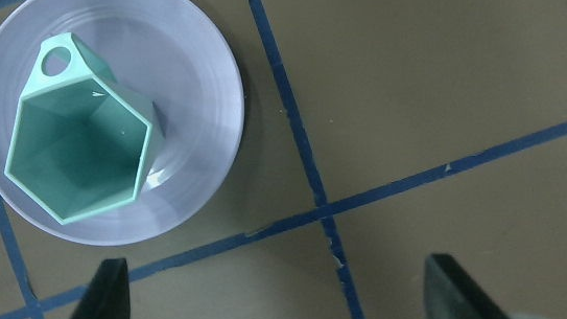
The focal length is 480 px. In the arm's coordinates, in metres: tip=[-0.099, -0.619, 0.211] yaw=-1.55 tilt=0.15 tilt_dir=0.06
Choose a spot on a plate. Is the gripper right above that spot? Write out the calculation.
Plate: at (164, 49)
Where the gripper would land: (256, 175)
Offset right in the picture ≈ -0.068 m
Offset up in the picture ≈ 0.100 m
Picture right, in the arm's axes = (cos(yaw), sin(yaw)) = (cos(-1.55), sin(-1.55)) = (0.021, -1.000)
Picture up, in the arm's axes = (-sin(yaw), cos(yaw)) = (1.000, 0.021)
Move = offset right · picture right + offset up · picture up = -0.068 · (0.021, -1.000) + 0.100 · (1.000, 0.021) = (0.099, 0.070) m
New position = tip + move = (-0.099, -0.619) + (0.099, 0.070) = (0.000, -0.549) m
Distance to move = √(0.099² + 0.070²) = 0.121 m
Lined up (within 0.02 m)? 0.121 ≥ 0.02, so no
